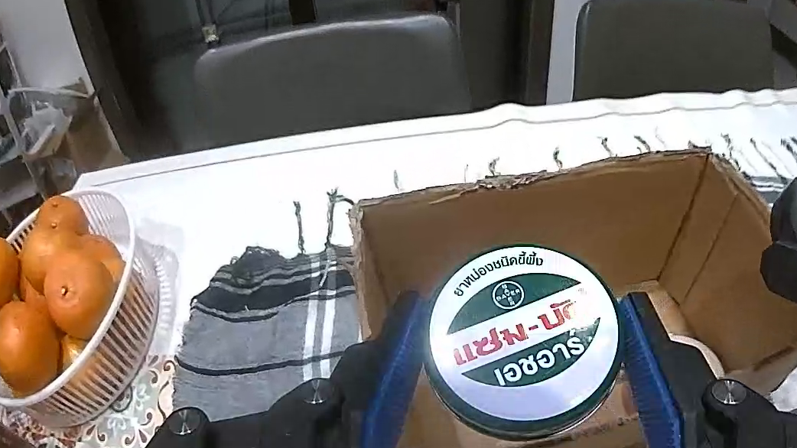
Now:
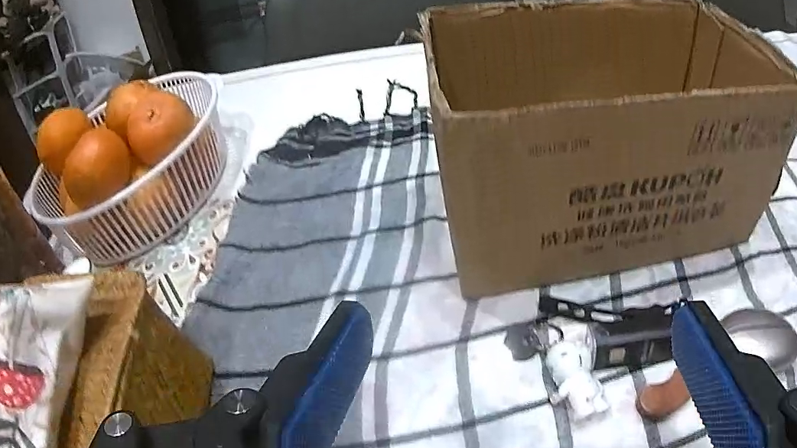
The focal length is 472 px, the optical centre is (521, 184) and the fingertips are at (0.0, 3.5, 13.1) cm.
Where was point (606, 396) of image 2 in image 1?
out of view
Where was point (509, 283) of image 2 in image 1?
out of view
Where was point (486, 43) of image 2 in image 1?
[439, 230]
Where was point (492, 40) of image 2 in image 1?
[448, 227]
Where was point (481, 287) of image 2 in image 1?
out of view
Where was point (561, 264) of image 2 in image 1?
out of view
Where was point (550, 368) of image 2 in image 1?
out of view
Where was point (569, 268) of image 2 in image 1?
out of view
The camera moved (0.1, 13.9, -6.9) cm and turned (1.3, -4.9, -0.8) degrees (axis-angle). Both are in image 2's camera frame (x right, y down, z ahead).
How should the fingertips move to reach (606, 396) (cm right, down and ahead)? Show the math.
In image 1: out of view, so can't triangulate
Estimated depth ≈ 26.0 cm
Right of the camera ≈ 5.2 cm
Down from the camera ≈ 12.8 cm
Offset = (right, down, depth) − fingertips = (5.2, 12.8, 26.0) − (0.0, 3.5, 13.1) = (5.2, 9.3, 12.9) cm
Between the fingers? no
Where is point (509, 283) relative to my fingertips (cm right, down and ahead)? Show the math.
In image 1: out of view, so can't triangulate
Estimated depth ≈ 31.0 cm
Right of the camera = (x − centre x) × depth ÷ focal length = (509 − 521) × 31.0 ÷ 472 = -0.8 cm
Down from the camera = (y − centre y) × depth ÷ focal length = (283 − 184) × 31.0 ÷ 472 = 6.5 cm
Offset = (right, down, depth) − fingertips = (-0.8, 6.5, 31.0) − (0.0, 3.5, 13.1) = (-0.8, 3.0, 17.9) cm
Between the fingers? no
